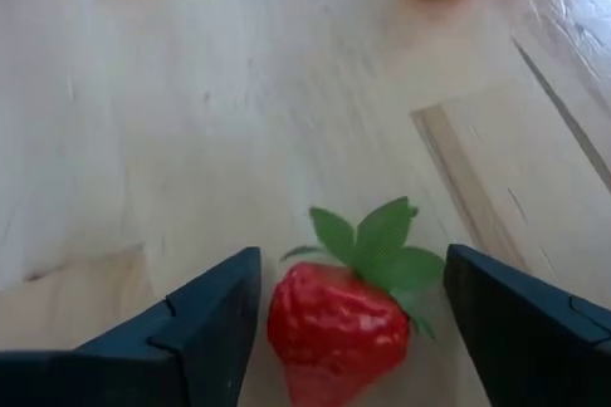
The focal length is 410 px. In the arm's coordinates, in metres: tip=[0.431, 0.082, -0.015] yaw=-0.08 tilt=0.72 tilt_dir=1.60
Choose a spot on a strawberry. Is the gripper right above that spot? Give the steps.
Strawberry: at (340, 327)
Where the gripper would land: (364, 267)
Gap right in the picture: about -0.006 m
Gap up in the picture: about -0.017 m
Picture right, in the arm's axes = (cos(yaw), sin(yaw)) = (cos(-0.08), sin(-0.08)) = (0.997, -0.080)
Picture up, in the arm's axes = (-sin(yaw), cos(yaw)) = (0.080, 0.997)
Move = gap right * picture right + gap up * picture up = -0.006 * (0.997, -0.080) + (-0.017) * (0.080, 0.997) = (-0.007, -0.016) m
Goal = tip + move = (0.431, 0.082) + (-0.007, -0.016) = (0.424, 0.066) m
Distance to move = sqrt((-0.007)^2 + (-0.016)^2) = 0.017 m
Lined up (within 0.02 m)? 0.017 < 0.02, so yes
